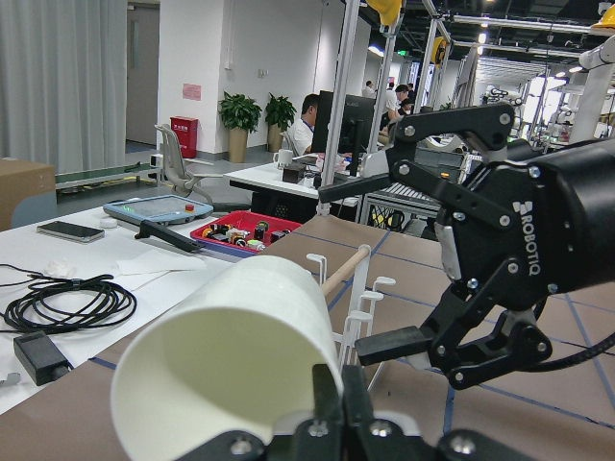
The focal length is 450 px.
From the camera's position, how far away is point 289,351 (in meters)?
0.202

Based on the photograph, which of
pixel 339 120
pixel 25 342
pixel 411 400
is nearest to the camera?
pixel 411 400

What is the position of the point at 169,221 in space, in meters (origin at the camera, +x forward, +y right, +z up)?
(1.346, -0.423, 0.033)

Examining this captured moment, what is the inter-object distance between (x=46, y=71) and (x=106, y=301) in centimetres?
346.0

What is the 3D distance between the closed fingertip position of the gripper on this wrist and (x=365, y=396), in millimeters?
28

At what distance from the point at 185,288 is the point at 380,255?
495 millimetres

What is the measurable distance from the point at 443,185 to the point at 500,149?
0.123 ft

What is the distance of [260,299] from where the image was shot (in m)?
0.150

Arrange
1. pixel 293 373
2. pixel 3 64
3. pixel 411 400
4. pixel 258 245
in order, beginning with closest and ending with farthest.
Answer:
pixel 293 373 → pixel 411 400 → pixel 258 245 → pixel 3 64

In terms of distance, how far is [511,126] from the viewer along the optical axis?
220 millimetres

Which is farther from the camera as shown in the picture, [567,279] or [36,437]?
[36,437]

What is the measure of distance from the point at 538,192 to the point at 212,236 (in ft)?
3.651

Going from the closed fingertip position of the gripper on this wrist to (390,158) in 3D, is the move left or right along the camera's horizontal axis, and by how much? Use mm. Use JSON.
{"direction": "right", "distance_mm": 27}

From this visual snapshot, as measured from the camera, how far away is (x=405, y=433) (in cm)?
11.5

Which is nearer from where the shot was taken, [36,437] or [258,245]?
[36,437]

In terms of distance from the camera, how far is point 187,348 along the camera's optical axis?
185 mm

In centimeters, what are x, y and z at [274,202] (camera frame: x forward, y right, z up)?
(215.4, -17.2, 14.6)

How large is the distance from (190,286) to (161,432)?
2.942 feet

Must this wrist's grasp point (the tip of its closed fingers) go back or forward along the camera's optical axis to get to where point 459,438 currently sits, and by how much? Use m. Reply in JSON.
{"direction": "back", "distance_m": 0.053}

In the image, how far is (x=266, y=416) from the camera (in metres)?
0.187

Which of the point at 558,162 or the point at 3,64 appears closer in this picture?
the point at 558,162

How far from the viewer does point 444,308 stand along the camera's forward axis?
0.240 metres

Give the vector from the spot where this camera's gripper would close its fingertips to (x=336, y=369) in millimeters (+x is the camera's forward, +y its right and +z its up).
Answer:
(-15, -4, 13)

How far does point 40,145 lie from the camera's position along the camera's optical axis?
143.83 inches

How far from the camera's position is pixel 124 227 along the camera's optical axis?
1.325m

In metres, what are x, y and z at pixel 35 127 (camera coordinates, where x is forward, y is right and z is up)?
(3.570, -2.207, 0.846)

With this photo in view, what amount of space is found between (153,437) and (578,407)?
70.5 centimetres
